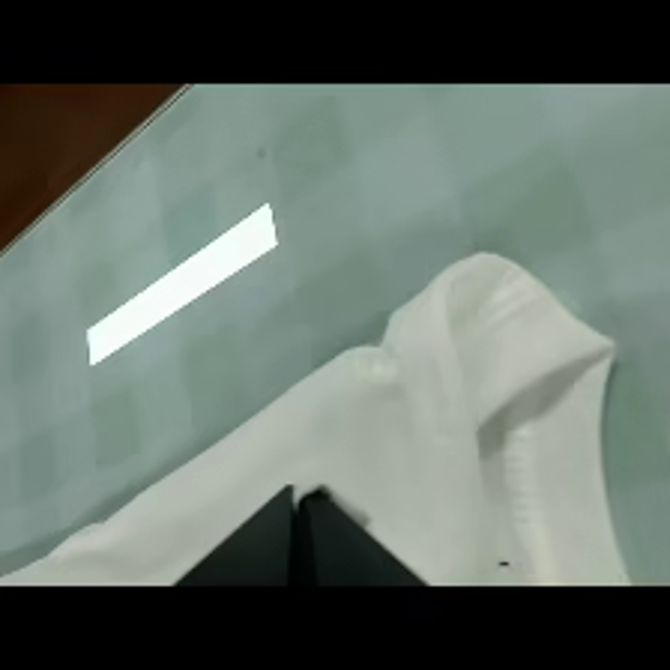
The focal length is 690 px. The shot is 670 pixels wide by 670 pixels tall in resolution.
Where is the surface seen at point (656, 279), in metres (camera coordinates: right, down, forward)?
(0.106, -0.027, 0.199)

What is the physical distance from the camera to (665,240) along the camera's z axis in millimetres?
201

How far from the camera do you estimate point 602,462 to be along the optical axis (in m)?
0.203

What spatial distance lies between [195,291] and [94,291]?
0.087 metres

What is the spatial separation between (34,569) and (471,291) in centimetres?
29.1

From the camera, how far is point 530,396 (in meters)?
0.217

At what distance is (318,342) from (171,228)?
12.3cm

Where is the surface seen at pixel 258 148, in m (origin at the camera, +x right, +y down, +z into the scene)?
(-0.015, -0.108, 0.328)

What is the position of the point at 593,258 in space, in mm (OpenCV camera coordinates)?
(94, -35, 213)

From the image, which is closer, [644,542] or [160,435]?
[644,542]

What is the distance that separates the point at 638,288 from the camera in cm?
20.1

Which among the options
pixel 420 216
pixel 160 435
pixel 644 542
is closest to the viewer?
pixel 644 542

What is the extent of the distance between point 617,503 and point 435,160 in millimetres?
140

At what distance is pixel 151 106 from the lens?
377mm

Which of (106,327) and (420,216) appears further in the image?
(106,327)

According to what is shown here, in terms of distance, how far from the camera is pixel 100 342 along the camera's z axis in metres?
0.385

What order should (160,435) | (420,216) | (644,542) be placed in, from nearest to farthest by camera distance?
(644,542), (420,216), (160,435)

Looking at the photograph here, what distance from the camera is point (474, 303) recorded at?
226mm

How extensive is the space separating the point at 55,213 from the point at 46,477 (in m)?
0.168

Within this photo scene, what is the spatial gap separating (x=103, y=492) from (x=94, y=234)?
153 millimetres

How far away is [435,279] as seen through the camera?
25.0cm

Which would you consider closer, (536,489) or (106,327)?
(536,489)

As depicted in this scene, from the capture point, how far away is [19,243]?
0.461m
